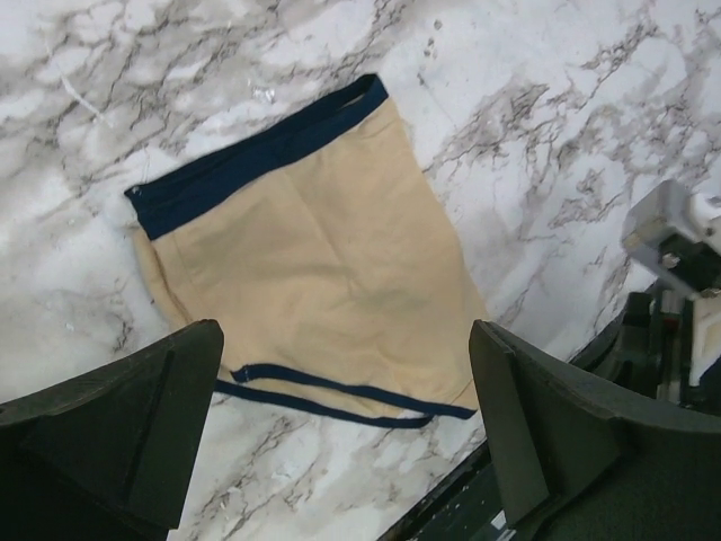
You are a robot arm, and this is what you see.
What's the straight-line gap from fingertip to the underwear in cm?
10.6 centimeters
